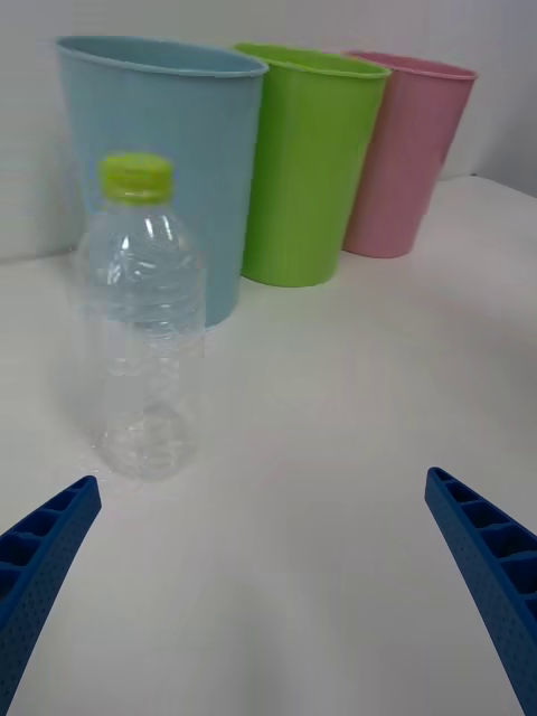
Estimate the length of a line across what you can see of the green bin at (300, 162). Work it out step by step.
Actual size ≈ 26.7 cm
Edge pixels: (283, 287), (313, 50)
Size in the image = sqrt((313 - 283)^2 + (287 - 50)^2) = 239 px
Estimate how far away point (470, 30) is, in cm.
73.2
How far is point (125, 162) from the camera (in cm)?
18.9
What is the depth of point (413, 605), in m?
0.254
